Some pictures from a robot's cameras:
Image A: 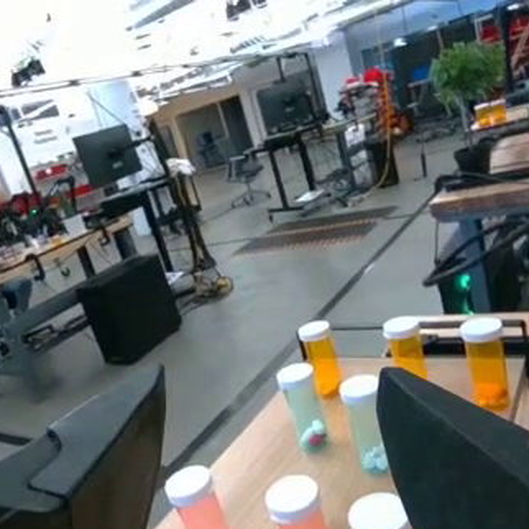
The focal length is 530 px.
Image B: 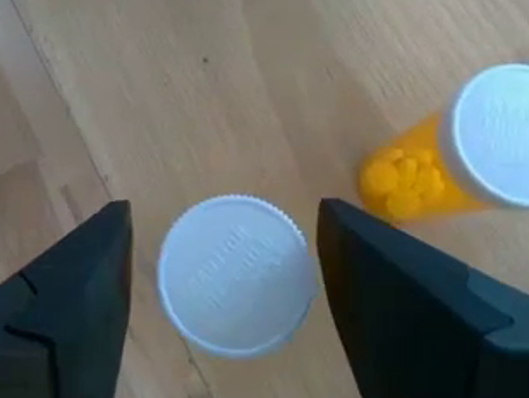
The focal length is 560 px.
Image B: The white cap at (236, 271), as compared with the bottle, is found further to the left in the image.
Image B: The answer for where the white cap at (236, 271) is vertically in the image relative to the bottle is down.
